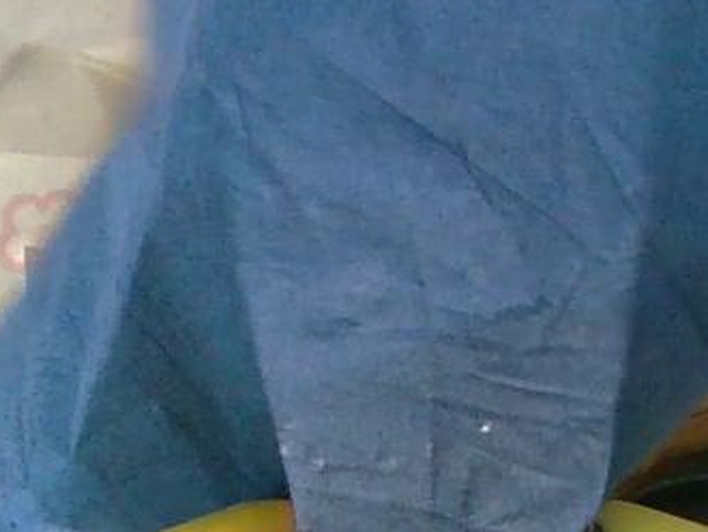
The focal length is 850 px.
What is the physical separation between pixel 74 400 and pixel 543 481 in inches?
1.88

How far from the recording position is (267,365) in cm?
7.9

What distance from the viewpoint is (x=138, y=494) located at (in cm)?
9.1

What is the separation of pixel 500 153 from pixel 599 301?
0.052 feet

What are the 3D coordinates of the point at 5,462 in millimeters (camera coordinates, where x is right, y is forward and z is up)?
(-38, 96, -21)

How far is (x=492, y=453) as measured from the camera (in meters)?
0.078

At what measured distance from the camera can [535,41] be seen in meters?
0.067

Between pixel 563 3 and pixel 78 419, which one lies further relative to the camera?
pixel 78 419

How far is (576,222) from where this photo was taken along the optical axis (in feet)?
0.231

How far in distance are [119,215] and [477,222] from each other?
37 millimetres

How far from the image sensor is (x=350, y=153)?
71 millimetres

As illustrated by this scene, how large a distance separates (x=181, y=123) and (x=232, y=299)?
0.055ft

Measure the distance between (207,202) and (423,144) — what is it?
0.067 feet

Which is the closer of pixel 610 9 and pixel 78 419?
pixel 610 9

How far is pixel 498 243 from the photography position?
71 mm

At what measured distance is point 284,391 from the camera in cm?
7.8

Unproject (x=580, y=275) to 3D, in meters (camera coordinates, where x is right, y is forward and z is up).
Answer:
(0.020, 0.072, -0.001)

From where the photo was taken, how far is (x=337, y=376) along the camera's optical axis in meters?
0.077

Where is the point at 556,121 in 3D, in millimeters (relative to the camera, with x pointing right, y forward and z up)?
(17, 68, 12)

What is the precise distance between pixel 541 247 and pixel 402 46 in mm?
21

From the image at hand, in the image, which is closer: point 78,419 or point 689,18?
point 689,18
